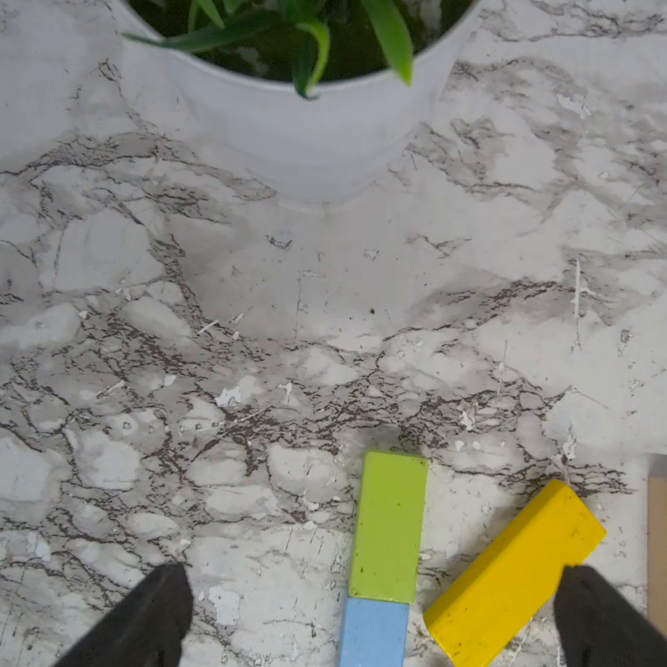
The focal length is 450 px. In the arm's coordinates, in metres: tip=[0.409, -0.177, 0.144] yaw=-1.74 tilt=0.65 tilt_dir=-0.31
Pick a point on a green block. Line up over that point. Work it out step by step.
Green block: pixel (389, 527)
Going straight down, the gripper lands at: (341, 487)
Offset right in the image ≈ 0.021 m
Offset up in the image ≈ -0.015 m
Image right, in the arm's axes = (cos(yaw), sin(yaw)) = (cos(-1.74), sin(-1.74)) = (-0.168, -0.986)
Image up, in the arm's axes = (-sin(yaw), cos(yaw)) = (0.986, -0.168)
Move = offset right × image right + offset up × image up = 0.021 × (-0.168, -0.986) + (-0.015) × (0.986, -0.168) = (-0.018, -0.018) m
New position = tip + move = (0.409, -0.177) + (-0.018, -0.018) = (0.391, -0.195) m
Length of the move = √((-0.018)² + (-0.018)²) = 0.025 m
Lined up before the move (within 0.02 m)? 0.025 ≥ 0.02, so no
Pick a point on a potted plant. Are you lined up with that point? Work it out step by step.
Potted plant: pixel (311, 127)
Going straight down, the gripper lands at: (341, 487)
Offset right in the image ≈ -0.015 m
Offset up in the image ≈ 0.116 m
Image right, in the arm's axes = (cos(yaw), sin(yaw)) = (cos(-1.74), sin(-1.74)) = (-0.168, -0.986)
Image up, in the arm's axes = (-sin(yaw), cos(yaw)) = (0.986, -0.168)
Move = offset right × image right + offset up × image up = -0.015 × (-0.168, -0.986) + 0.116 × (0.986, -0.168) = (0.117, -0.005) m
New position = tip + move = (0.409, -0.177) + (0.117, -0.005) = (0.526, -0.182) m
Length of the move = √(0.117² + (-0.005)²) = 0.117 m
Lined up (within 0.02 m)? 0.117 ≥ 0.02, so no
